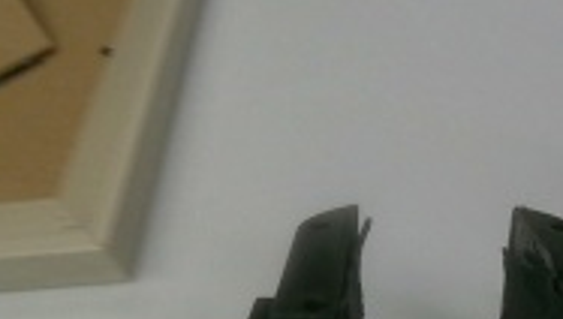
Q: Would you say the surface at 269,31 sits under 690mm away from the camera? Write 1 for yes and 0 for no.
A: 1
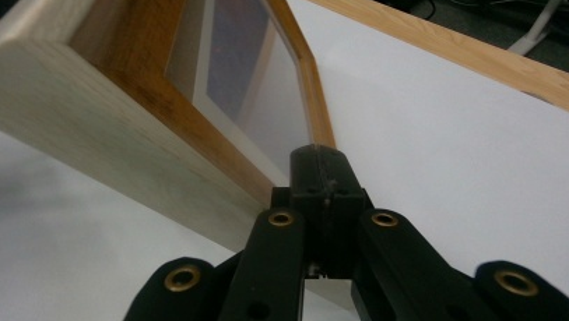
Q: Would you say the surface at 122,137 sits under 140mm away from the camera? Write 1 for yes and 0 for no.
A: 1
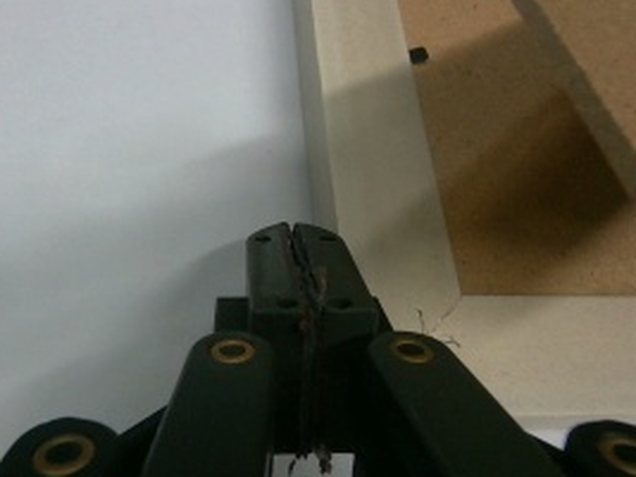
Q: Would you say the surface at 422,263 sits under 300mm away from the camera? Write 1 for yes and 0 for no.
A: 1
